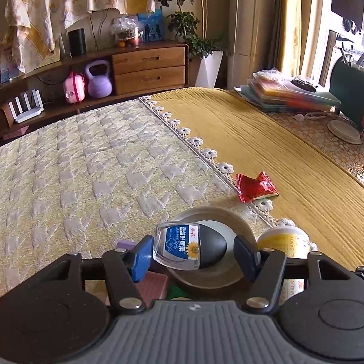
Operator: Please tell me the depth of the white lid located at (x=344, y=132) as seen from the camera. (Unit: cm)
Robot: 34.5
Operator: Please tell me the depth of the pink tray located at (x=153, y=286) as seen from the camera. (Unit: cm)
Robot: 15.0
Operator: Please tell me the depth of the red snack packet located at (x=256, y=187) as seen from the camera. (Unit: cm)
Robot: 21.5
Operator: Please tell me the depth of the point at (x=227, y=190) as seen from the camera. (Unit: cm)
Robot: 24.0
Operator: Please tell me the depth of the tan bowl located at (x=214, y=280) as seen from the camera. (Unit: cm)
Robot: 13.7
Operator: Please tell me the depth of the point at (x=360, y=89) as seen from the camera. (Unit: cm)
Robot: 32.1
